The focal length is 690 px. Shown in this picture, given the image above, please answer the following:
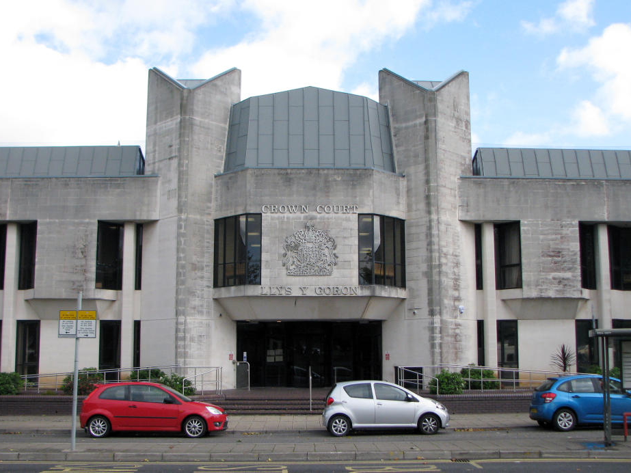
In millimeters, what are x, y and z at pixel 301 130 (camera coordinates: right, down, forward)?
(-567, -4407, 28436)

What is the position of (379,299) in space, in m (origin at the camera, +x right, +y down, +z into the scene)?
(2.47, 2.43, 26.41)

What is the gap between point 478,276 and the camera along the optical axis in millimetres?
28217

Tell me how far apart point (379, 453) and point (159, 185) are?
16.7m

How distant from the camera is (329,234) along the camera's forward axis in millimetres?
26017

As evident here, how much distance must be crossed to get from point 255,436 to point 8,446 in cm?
604

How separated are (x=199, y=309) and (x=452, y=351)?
992 cm

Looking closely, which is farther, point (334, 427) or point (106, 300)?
point (106, 300)

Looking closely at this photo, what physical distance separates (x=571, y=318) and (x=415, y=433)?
12291 mm

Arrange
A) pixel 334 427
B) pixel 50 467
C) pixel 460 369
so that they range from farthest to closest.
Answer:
pixel 460 369 → pixel 334 427 → pixel 50 467

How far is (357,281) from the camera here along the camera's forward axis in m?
25.7

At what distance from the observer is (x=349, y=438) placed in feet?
57.0

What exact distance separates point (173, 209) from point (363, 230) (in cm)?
752

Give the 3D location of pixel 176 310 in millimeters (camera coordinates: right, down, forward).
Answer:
(-5326, 2846, 26318)

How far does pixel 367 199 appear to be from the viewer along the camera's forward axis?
86.6 feet

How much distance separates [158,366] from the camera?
2641 centimetres

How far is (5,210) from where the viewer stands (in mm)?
27678

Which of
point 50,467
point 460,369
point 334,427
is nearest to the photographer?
point 50,467

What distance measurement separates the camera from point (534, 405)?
1887cm

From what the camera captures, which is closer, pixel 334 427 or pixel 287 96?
pixel 334 427

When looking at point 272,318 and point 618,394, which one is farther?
point 272,318

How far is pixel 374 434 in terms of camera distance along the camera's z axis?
1828 centimetres

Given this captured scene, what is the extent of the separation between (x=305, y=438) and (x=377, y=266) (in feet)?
32.5
